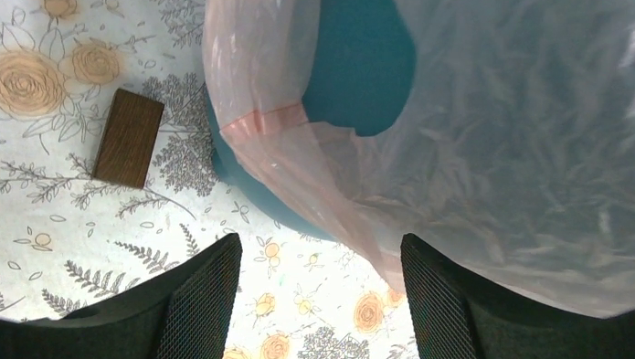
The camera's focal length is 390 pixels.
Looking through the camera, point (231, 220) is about 306 mm away.
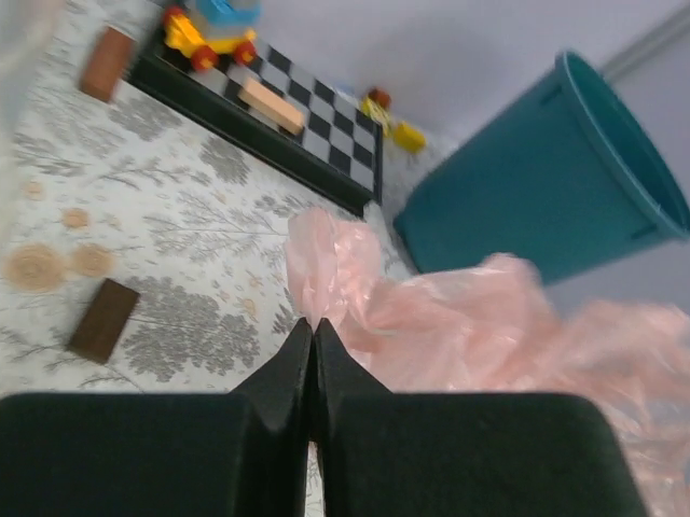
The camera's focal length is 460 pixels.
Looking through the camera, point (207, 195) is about 462 mm away.
